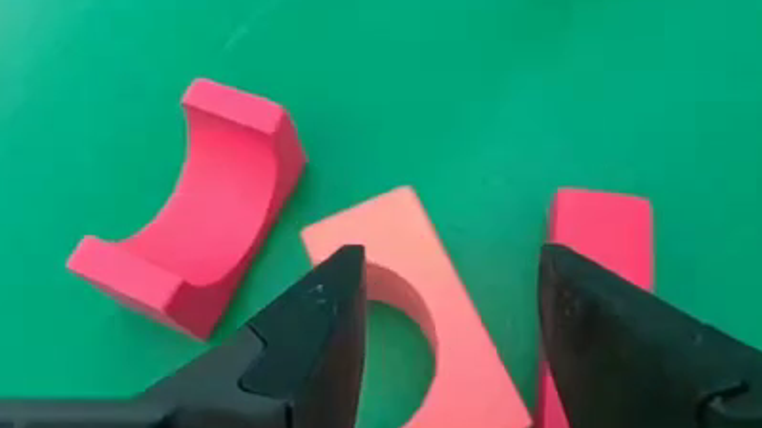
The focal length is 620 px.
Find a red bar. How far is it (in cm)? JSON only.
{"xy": [600, 239], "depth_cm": 15.2}
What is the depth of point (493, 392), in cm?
13.0
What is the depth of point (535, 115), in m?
0.192
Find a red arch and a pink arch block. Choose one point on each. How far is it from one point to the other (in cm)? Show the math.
Red arch: at (190, 209), depth ≈ 17.1 cm
Pink arch block: at (463, 356), depth ≈ 13.3 cm
Gap across the image ≈ 7.7 cm
Depth gap = 17.1 - 13.3 = 3.8 cm
Distance = √(gap across the image² + depth gap²) = √(7.7² + 3.8²) = 8.6 cm
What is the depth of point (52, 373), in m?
0.163
